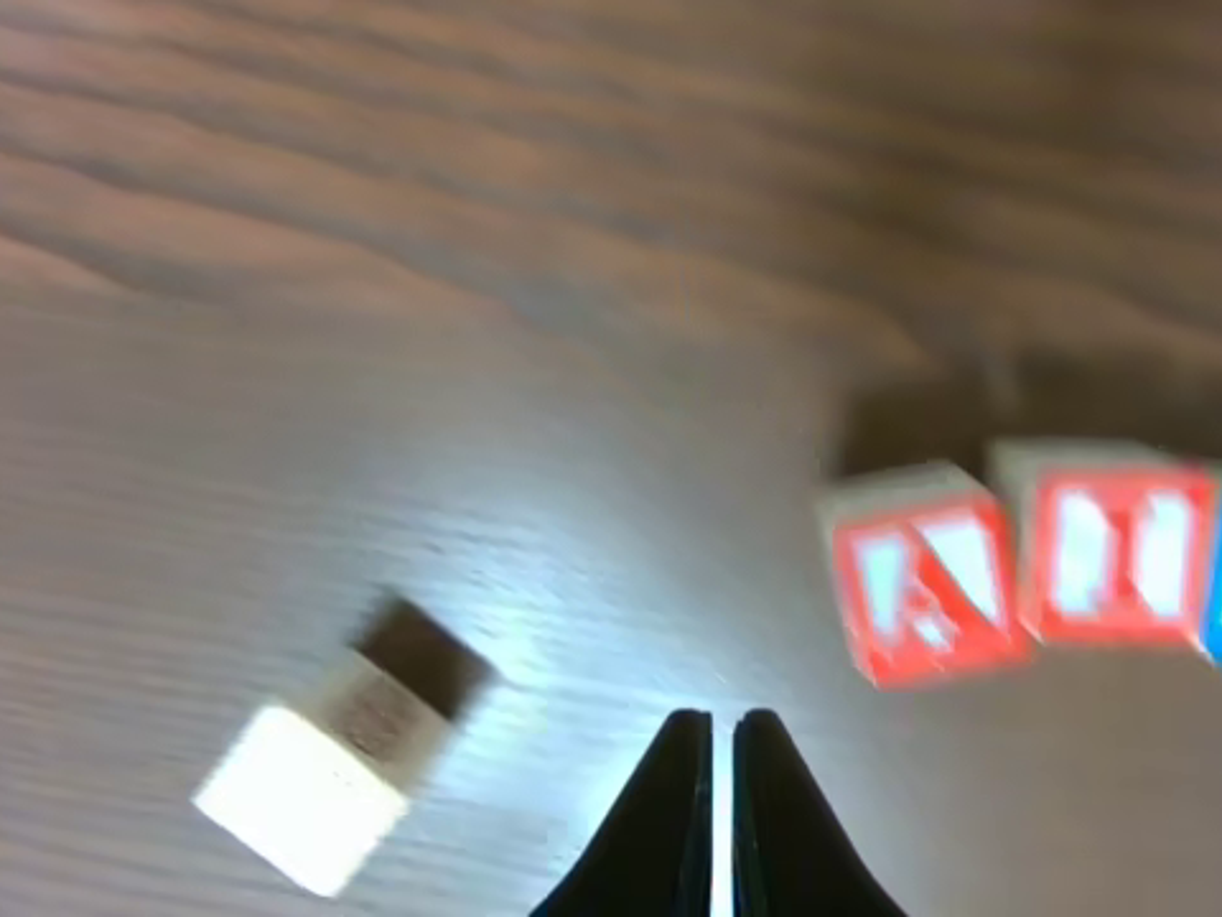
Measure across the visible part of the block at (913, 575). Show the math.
True size ≈ 3.1 cm
Edge pixels: (835, 591), (1009, 556)
Size in pixels = √((1009 − 835)² + (591 − 556)²) = 177 px
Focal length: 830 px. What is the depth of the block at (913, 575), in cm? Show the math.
Distance from the camera = focal length × true size ÷ size in pixels = 830 × 3.1 ÷ 177 = 14.5 cm
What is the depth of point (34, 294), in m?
0.177
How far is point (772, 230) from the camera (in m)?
0.167
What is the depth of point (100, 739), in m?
0.192
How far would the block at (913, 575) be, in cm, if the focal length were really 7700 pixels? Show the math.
Distance from the camera = focal length × true size ÷ size in pixels = 7700 × 3.1 ÷ 177 = 134.9 cm
